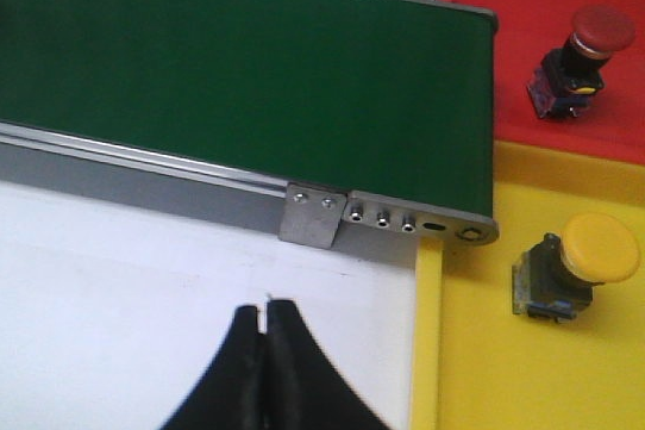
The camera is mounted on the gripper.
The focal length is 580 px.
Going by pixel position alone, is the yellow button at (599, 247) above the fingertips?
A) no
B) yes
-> B) yes
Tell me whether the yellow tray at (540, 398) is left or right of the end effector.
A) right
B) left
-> A) right
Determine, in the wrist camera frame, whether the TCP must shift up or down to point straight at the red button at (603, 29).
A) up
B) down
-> A) up
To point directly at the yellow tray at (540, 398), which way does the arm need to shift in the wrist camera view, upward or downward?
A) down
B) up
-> A) down
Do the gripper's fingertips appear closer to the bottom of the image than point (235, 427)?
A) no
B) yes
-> A) no
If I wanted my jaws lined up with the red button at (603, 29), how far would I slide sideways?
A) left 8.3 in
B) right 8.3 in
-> B) right 8.3 in
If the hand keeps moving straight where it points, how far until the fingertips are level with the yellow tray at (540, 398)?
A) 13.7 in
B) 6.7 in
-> B) 6.7 in
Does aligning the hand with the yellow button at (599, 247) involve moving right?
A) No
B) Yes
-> B) Yes
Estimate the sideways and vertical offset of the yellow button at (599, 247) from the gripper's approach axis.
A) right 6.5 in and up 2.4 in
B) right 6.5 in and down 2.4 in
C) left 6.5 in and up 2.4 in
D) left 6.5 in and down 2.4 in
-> B) right 6.5 in and down 2.4 in
